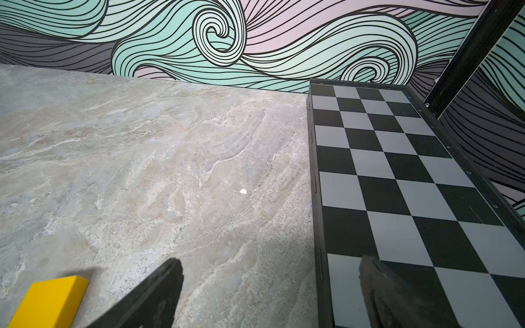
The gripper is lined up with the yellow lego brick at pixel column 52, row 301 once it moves 16 cm left and 6 cm down.
